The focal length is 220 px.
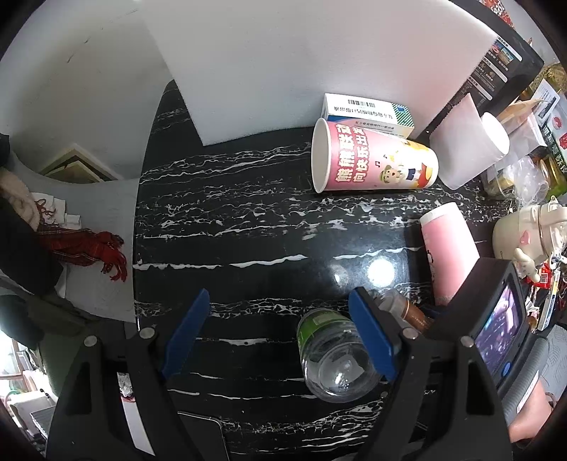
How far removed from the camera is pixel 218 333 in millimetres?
253

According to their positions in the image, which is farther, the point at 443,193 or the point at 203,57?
the point at 443,193

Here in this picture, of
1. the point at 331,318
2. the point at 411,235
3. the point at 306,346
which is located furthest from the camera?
the point at 411,235

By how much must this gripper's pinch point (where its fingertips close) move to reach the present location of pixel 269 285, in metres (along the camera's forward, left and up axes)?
(0.137, 0.013, -0.038)

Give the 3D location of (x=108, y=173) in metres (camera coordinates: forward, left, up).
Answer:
(0.697, 0.729, 0.228)

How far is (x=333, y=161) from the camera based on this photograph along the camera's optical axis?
0.22 metres

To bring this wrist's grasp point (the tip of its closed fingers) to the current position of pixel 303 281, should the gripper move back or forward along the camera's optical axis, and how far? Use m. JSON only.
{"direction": "forward", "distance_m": 0.137}

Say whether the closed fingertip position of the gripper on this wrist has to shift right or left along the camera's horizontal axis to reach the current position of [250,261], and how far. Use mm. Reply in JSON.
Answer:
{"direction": "left", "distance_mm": 38}

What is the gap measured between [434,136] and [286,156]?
27.4cm

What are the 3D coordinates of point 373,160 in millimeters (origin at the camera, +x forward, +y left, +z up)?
(221, -105, 75)

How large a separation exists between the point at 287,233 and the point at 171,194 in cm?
18.6

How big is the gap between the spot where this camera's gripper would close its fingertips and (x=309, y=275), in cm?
14.5

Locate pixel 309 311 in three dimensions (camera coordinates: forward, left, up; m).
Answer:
(0.251, -0.036, -0.103)

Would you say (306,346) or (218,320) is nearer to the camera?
(306,346)

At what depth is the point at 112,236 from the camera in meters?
0.59

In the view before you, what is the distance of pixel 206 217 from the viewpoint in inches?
11.43

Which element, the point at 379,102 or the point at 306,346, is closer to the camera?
the point at 306,346

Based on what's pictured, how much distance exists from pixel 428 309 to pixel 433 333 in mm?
151

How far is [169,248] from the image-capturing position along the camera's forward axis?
0.924ft

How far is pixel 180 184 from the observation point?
304 millimetres

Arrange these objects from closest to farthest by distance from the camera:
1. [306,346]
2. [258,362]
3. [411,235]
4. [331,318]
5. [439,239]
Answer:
[306,346] → [331,318] → [439,239] → [258,362] → [411,235]

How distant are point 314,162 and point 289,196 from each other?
0.191ft

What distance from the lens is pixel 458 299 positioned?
0.321ft

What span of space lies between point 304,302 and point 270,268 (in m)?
0.06

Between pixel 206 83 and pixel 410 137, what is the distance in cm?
33.2

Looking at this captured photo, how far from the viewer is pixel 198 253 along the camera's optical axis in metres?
0.28

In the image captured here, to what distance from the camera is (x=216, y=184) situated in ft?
0.99
